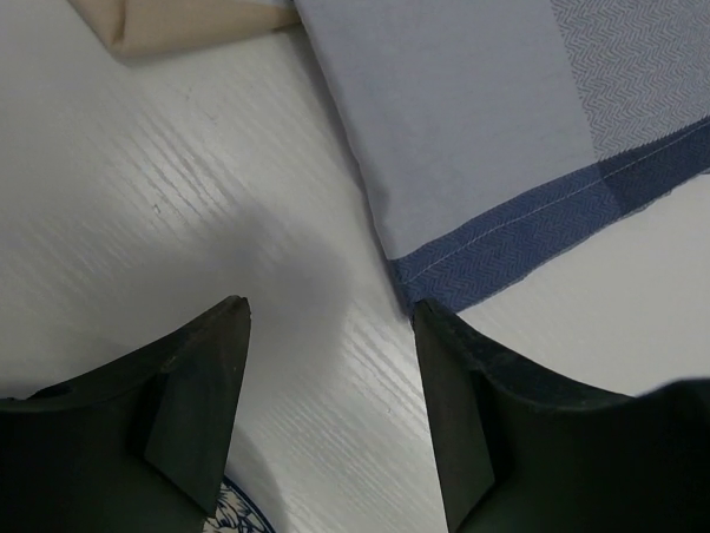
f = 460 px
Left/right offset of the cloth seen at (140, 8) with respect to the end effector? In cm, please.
It's 6.5 centimetres to the left.

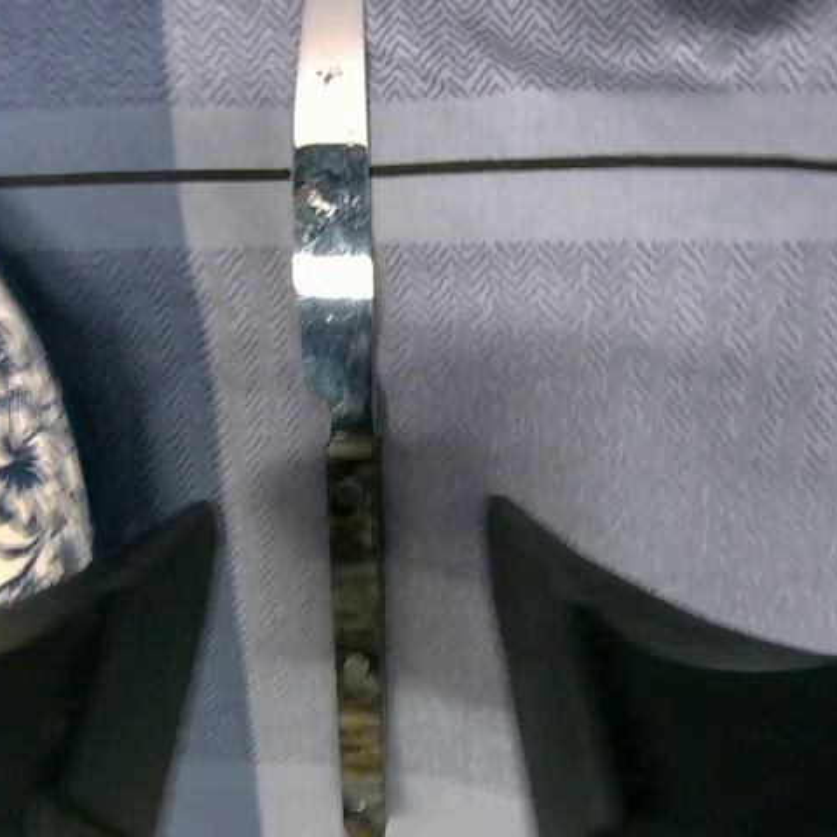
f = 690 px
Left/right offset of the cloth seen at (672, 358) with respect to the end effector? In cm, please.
It's 6.8 centimetres to the right.

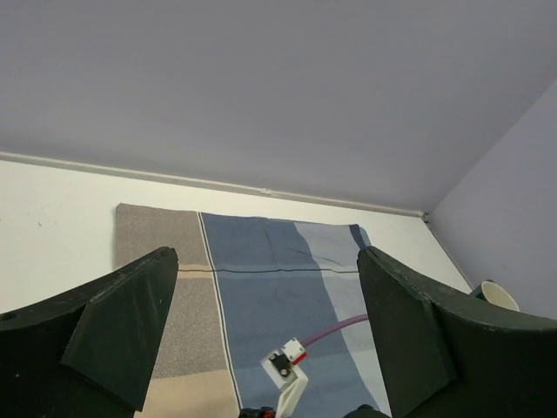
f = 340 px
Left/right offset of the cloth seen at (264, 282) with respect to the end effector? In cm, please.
It's 2.2 centimetres to the left.

